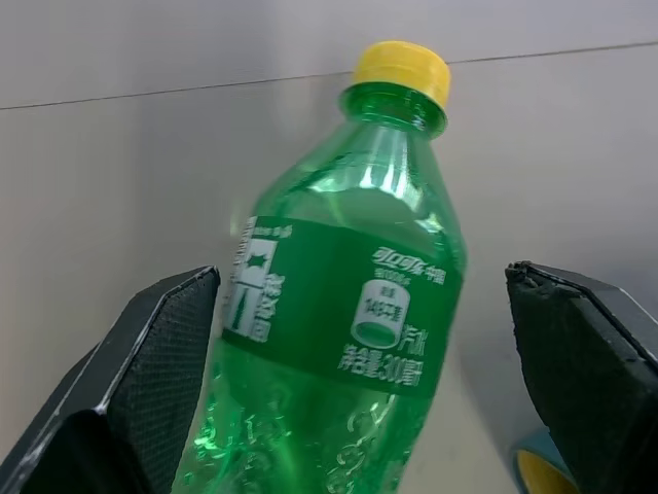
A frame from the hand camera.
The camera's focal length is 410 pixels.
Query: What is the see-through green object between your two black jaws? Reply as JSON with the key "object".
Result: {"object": "bottle"}
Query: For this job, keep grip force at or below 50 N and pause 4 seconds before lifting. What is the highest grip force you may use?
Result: The highest grip force I may use is 50 N.
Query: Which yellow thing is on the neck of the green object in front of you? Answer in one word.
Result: Cap
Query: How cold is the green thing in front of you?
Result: Can't tell from the photo.
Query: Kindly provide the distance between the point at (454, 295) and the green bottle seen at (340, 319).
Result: Approx. 3.1 centimetres.
